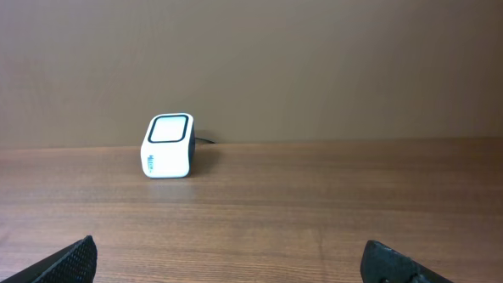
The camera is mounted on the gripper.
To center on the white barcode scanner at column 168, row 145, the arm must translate left.
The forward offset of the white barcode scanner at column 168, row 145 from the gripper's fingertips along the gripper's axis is 39 centimeters.
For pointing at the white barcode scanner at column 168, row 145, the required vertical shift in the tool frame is down.
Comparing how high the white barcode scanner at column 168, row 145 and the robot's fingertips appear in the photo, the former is higher.
